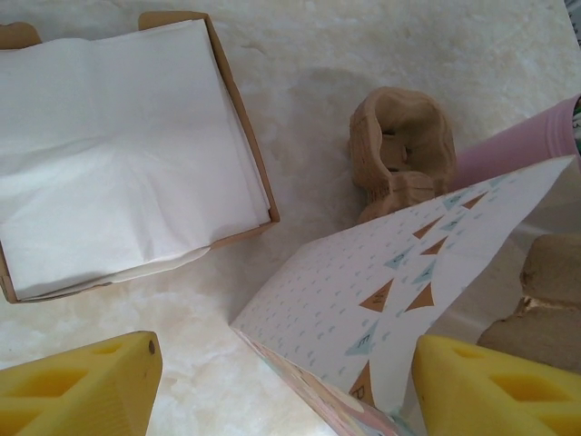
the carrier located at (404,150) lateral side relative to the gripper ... right
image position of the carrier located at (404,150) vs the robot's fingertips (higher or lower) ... higher
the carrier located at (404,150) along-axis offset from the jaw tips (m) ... 0.323
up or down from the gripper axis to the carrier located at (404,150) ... down
